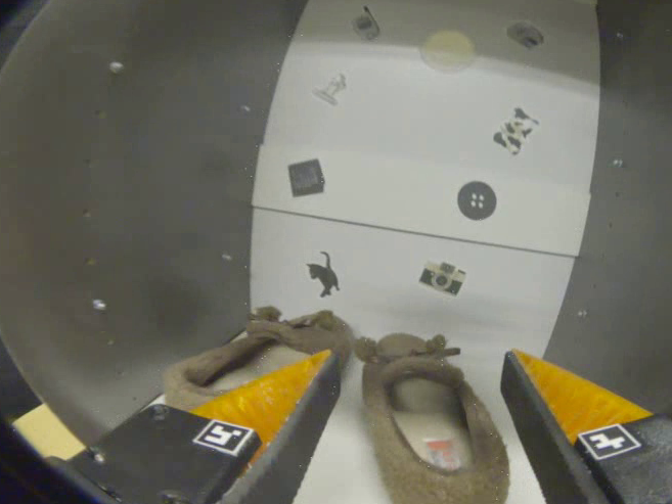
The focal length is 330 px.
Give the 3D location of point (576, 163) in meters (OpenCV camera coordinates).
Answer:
(0.234, -0.101, 0.251)

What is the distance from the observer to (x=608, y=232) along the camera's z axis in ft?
0.701

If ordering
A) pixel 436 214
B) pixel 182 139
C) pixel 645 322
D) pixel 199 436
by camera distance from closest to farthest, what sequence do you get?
pixel 199 436, pixel 645 322, pixel 182 139, pixel 436 214

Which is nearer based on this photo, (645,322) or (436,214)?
(645,322)

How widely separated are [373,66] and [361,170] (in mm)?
127

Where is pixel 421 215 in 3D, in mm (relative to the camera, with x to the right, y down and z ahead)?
(81, -40, 302)

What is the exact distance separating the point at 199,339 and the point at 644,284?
0.368m

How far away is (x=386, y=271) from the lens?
321 millimetres

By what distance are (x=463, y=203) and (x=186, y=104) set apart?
0.263 m

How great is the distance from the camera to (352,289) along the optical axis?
333mm

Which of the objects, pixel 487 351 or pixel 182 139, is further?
pixel 487 351

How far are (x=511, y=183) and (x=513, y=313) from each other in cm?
15.3

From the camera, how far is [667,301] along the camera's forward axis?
0.123m

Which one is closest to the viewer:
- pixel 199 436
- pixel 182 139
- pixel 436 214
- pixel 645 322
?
pixel 199 436

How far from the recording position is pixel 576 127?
24.3 cm

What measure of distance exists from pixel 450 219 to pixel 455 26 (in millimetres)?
245

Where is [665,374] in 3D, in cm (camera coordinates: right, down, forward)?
(18.6, 9.6, 10.7)

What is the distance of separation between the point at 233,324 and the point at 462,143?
31.4 cm

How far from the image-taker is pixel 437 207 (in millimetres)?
297

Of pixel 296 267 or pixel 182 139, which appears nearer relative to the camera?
pixel 182 139

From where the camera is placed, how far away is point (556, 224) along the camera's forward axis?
0.269 meters

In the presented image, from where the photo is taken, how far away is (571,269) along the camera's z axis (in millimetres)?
273

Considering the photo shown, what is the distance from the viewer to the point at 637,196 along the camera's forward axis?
0.557 ft
